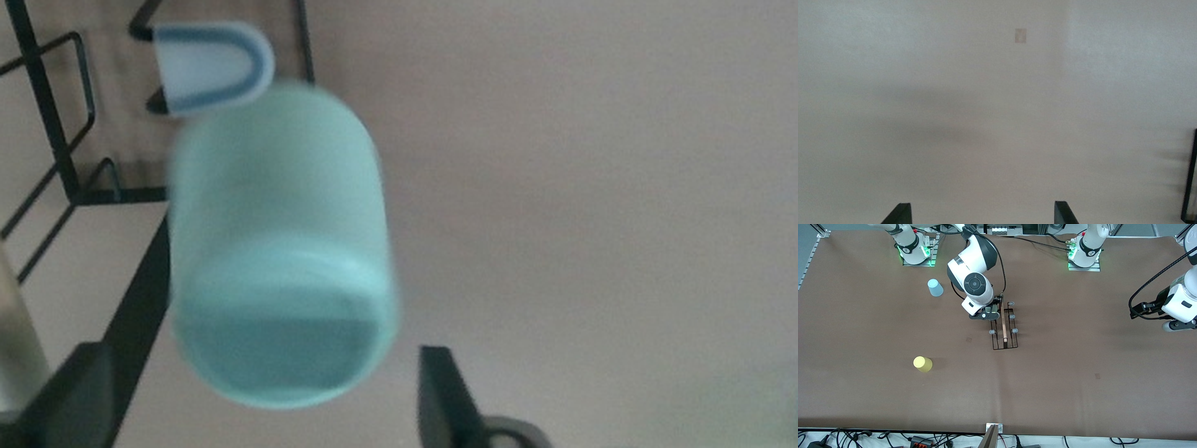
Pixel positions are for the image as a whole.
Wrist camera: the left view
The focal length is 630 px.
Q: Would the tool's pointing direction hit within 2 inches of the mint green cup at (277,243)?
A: yep
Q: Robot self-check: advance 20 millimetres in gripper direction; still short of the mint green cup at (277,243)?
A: nope
